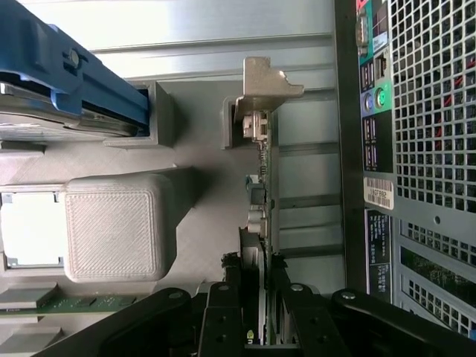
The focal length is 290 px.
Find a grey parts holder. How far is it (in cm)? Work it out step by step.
Pixel: (123, 217)
Edge pixels: (127, 174), (132, 280)
Size in the image = sqrt((132 - 127)^2 + (280 - 174)^2) = 106 px
Physical size: about 2.8 cm
Depth = focal length * physical size / size in the image = 290 * 2.8 / 106 = 7.7 cm
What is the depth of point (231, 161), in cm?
21.5
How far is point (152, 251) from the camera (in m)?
0.08
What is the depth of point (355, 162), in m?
0.21
